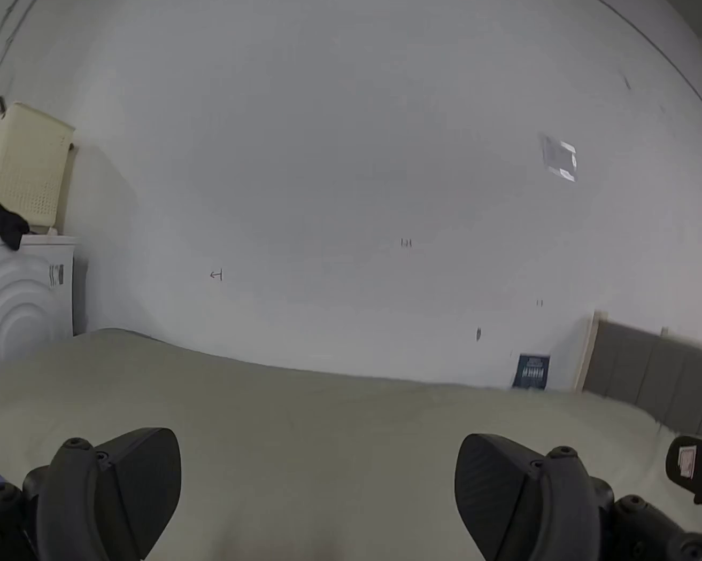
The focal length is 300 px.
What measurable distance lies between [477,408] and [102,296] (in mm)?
1450

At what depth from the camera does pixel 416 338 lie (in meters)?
1.058

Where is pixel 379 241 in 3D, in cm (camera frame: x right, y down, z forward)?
(10.0, -13.5, 103.6)

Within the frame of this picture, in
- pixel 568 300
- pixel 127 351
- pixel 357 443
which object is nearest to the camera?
pixel 357 443

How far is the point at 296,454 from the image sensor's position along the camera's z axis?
47.8 centimetres

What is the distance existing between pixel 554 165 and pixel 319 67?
103.7 cm

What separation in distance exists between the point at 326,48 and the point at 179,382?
1.284m

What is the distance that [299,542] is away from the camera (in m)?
0.278

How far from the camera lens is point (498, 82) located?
1035 millimetres

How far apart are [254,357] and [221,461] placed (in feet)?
2.061

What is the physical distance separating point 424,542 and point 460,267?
903 millimetres

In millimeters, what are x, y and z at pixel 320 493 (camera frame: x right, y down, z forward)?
(-40, 323, 382)

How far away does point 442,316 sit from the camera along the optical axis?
1.062 m

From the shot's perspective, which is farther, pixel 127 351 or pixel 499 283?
pixel 499 283

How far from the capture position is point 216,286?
1003 mm

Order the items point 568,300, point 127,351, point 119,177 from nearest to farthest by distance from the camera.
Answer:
point 127,351 < point 119,177 < point 568,300

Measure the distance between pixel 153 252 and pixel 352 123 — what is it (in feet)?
2.897

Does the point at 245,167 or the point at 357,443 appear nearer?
the point at 357,443

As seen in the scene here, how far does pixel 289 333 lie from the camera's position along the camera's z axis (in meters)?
1.025

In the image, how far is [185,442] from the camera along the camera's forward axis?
42.6 cm

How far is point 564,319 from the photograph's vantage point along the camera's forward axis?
3.620 ft

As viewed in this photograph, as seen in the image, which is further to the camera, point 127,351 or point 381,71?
point 381,71

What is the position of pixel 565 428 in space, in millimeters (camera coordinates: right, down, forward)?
(633, 409, 669)
